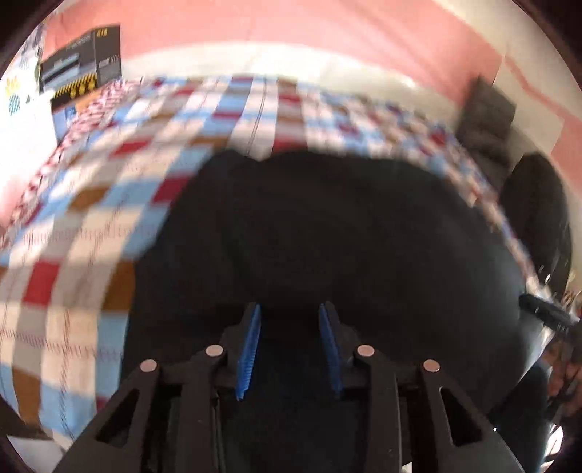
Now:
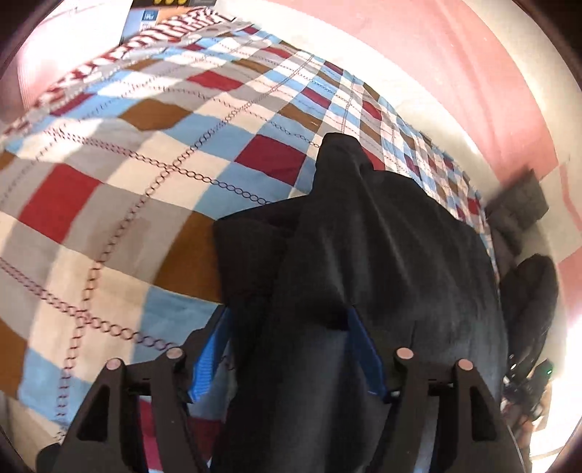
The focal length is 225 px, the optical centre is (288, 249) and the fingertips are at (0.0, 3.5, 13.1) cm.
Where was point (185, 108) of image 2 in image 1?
[108, 183]
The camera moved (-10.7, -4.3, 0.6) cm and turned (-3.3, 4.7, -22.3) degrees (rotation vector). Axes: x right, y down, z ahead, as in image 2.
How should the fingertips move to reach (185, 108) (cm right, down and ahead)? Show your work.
Same point in image 1: (108, 183)
Lens distortion: too large to triangulate
Estimated depth ≈ 21.3 cm
Right of the camera ≈ -12.5 cm
Down from the camera ≈ -17.3 cm
Offset = (right, down, depth) - fingertips = (-12.5, -17.3, 21.3) - (0.0, 3.5, 13.1) = (-12.5, -20.8, 8.2) cm
Would the fingertips close on that exact spot? no
